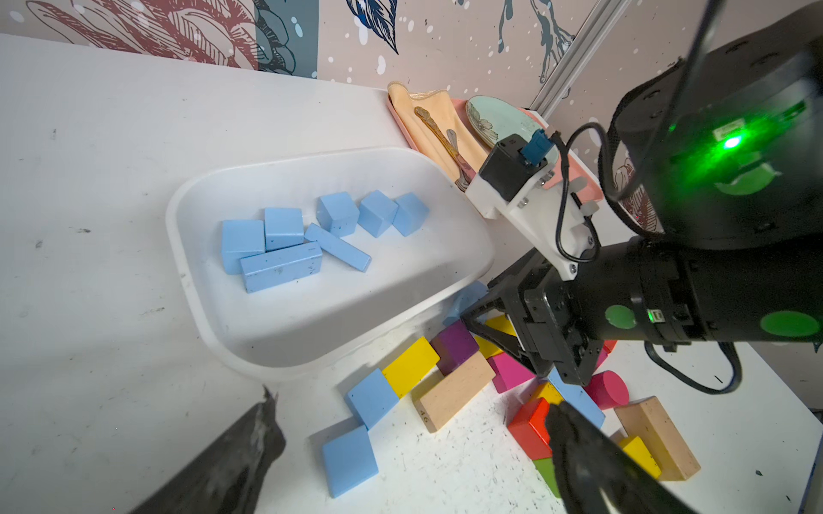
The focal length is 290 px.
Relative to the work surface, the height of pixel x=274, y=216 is 3.1 centimeters.
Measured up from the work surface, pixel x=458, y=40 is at 8.4 centimeters.
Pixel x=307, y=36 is 4.0 centimeters above the work surface.
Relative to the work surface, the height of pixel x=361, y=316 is 0.0 centimeters.
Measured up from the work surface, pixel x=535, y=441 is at 2.1 centimeters.
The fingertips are 14.1 centimeters off the work surface.
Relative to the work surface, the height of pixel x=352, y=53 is 3.0 centimeters.
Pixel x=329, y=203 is 3.1 centimeters above the work surface.
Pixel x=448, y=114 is 1.8 centimeters above the work surface.
